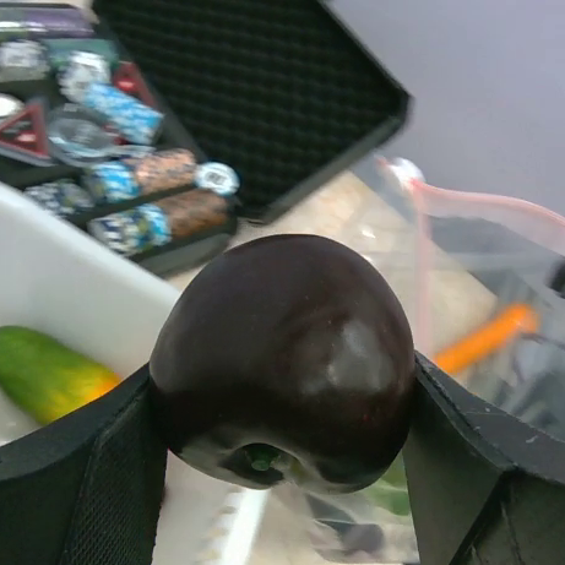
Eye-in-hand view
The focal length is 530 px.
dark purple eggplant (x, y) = (288, 345)
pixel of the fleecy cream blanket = fleecy cream blanket not found
